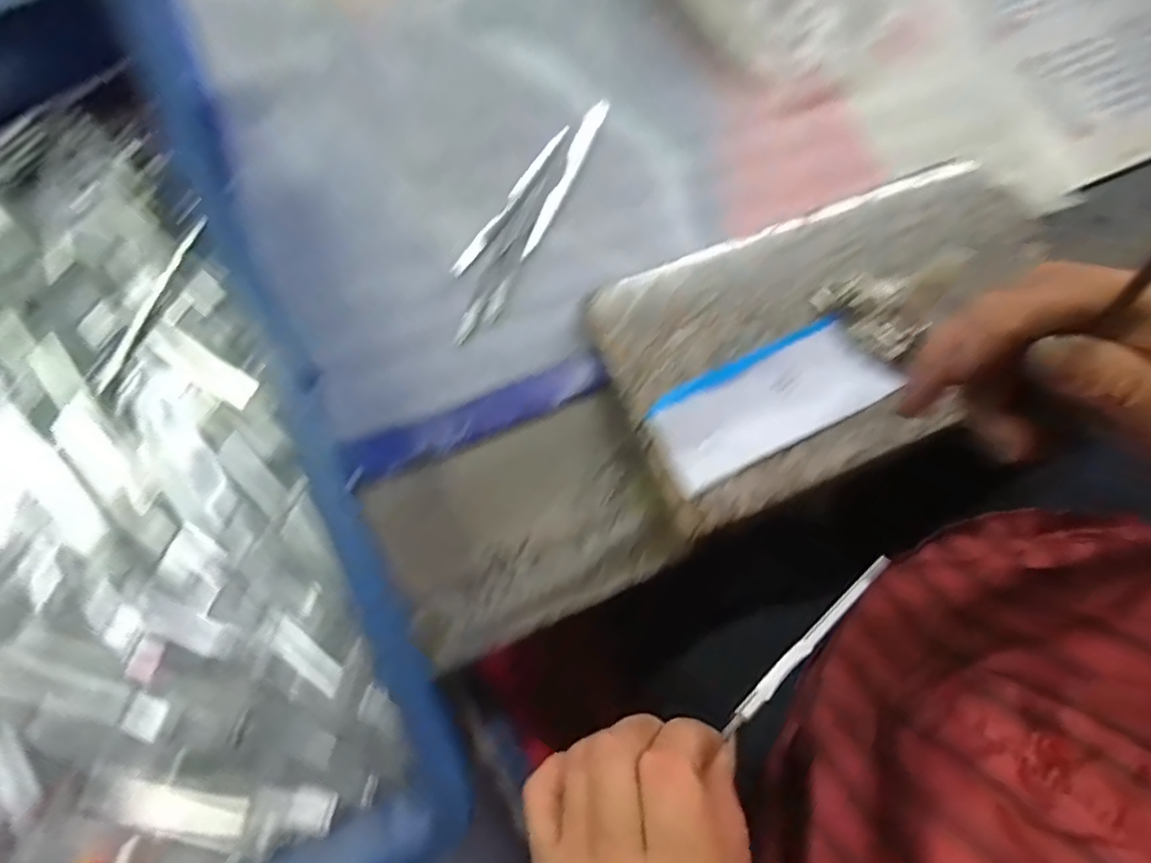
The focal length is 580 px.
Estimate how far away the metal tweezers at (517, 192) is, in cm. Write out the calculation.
Edges: (569, 127), (454, 277)
Physical span parallel to the image plane ~ 10.9 cm
Span in the image = sqrt((569 - 454)**2 + (277 - 127)**2) = 189 px
Distance = focal length * physical span / span in the image = 580 * 10.9 / 189 = 33.4 cm
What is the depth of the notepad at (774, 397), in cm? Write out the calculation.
Edges: (671, 475), (889, 364)
Physical span parallel to the image plane ~ 12.0 cm
Span in the image = sqrt((889 - 671)**2 + (475 - 364)**2) = 245 px
Distance = focal length * physical span / span in the image = 580 * 12.0 / 245 = 28.4 cm
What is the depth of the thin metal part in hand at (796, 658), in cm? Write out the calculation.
Edges: (883, 555), (722, 737)
Physical span parallel to the image plane ~ 9.5 cm
Span in the image = sqrt((883 - 722)**2 + (737 - 555)**2) = 243 px
Distance = focal length * physical span / span in the image = 580 * 9.5 / 243 = 22.7 cm
